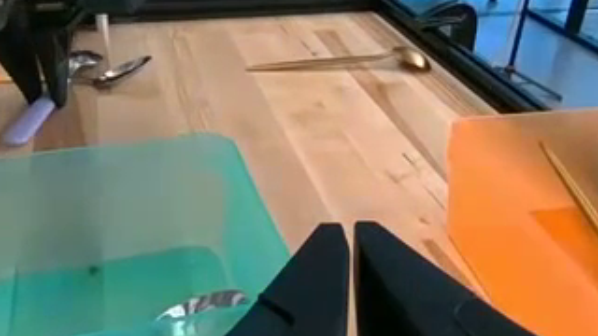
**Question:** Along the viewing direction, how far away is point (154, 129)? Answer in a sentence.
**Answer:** I'd estimate 455mm.

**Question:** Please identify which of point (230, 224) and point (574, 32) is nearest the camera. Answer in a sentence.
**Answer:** Point (230, 224) is the nearer one.

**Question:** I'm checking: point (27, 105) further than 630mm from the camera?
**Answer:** No.

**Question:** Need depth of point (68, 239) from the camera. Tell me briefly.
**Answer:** Somewhere near 318mm.

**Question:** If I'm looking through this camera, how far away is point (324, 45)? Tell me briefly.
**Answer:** Roughly 617mm from the viewpoint.

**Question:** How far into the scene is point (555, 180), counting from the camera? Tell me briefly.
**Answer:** Depth: 368mm.

